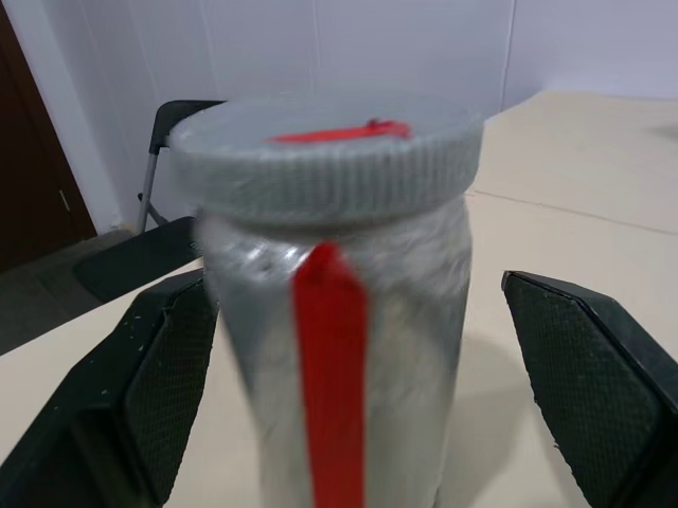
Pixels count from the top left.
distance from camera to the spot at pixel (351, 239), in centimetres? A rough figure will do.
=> About 6 cm.
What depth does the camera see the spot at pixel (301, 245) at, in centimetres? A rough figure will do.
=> About 6 cm.
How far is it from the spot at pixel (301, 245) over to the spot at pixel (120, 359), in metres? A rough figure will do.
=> Around 0.03 m, point to point.
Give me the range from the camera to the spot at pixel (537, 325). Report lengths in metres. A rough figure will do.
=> It's about 0.09 m away.
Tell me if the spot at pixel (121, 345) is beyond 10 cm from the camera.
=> no
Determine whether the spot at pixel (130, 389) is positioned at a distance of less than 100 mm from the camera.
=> yes
